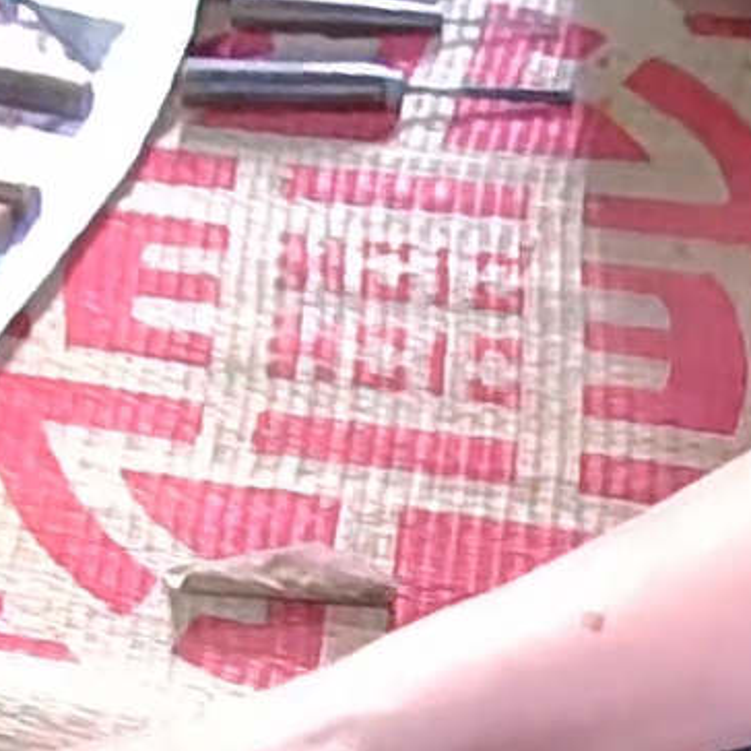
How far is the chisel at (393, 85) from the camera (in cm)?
70.3
